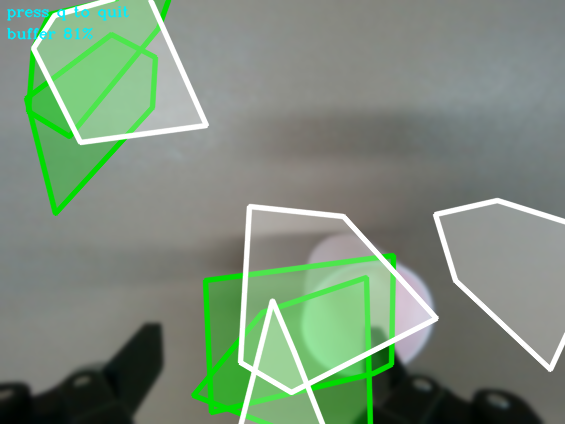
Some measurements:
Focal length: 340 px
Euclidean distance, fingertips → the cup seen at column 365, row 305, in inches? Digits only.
4.8
